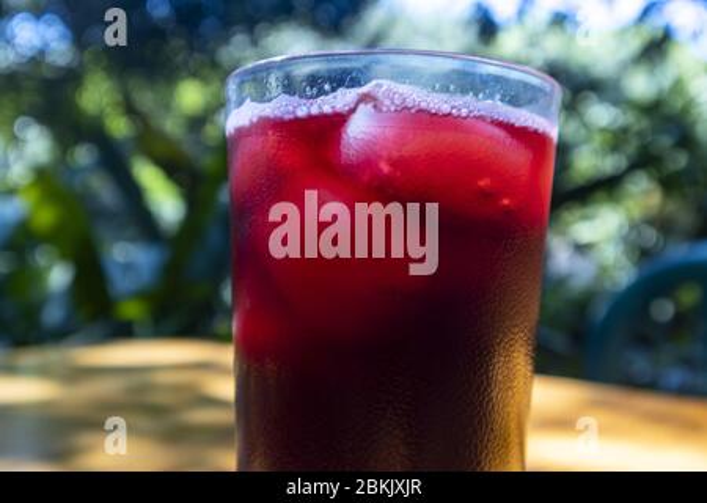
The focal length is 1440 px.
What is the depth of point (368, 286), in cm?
33.6
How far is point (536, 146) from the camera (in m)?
0.364
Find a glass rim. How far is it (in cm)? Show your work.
Pixel: (396, 52)
Opposite edges: (233, 71), (556, 80)
Size in pixels = √((556 − 233)² + (80 − 71)²) = 323 px
Actual size ≈ 8.0 cm
Depth = focal length × actual size / size in pixels = 1440 × 8.0 / 323 = 35.7 cm
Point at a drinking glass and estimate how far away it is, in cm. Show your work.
Pixel: (387, 258)
Opposite edges: (374, 469), (399, 51)
Size in pixels = √((399 − 374)² + (469 − 51)²) = 419 px
Actual size ≈ 10.0 cm
Depth = focal length × actual size / size in pixels = 1440 × 10.0 / 419 = 34.4 cm
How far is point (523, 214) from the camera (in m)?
0.356
